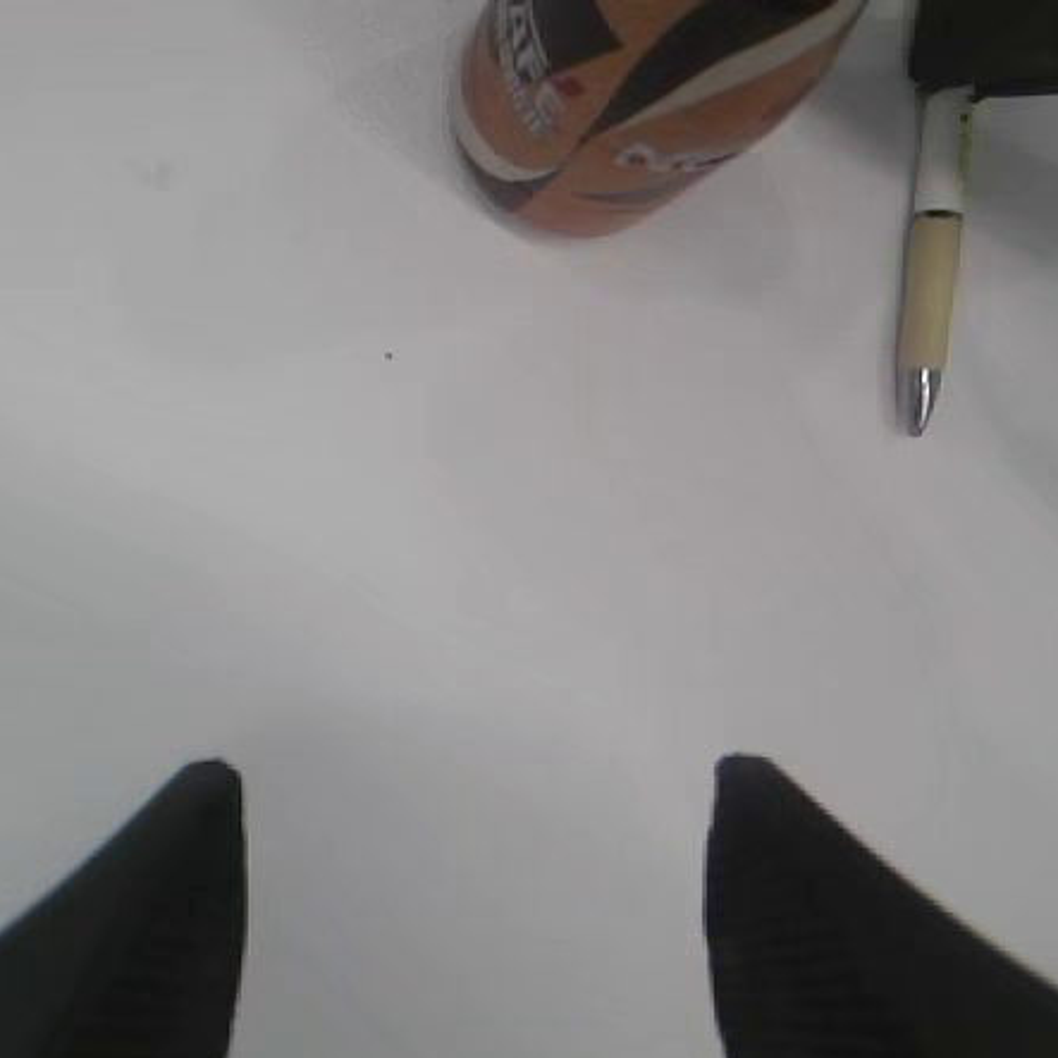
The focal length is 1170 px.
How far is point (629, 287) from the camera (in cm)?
27.8
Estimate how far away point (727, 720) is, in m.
0.28
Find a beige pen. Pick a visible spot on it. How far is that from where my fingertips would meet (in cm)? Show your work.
Where the fingertips would meet: at (478, 846), depth ≈ 12.0 cm
Beige pen: at (946, 108), depth ≈ 29.2 cm
Forward = object depth − fingertip depth = 29.2 − 12.0 = 17.2 cm
Right of the fingertips ≈ 11.8 cm
Down from the fingertips ≈ -13.7 cm
Distance = √(forward² + right² + down²) = √(17.2² + 11.8² + (-13.7)²) = 25.0 cm
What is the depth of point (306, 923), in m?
0.26
